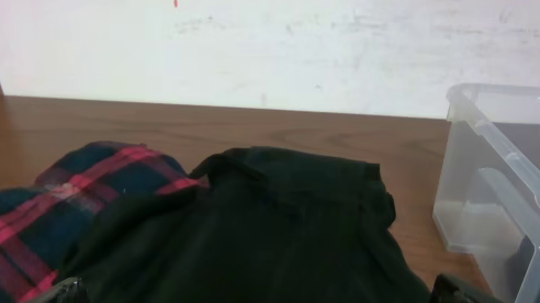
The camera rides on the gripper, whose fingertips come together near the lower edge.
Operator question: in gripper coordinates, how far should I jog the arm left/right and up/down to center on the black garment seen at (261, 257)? Right by 0.008 m and down by 0.108 m
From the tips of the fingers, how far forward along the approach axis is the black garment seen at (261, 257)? 0.144 m
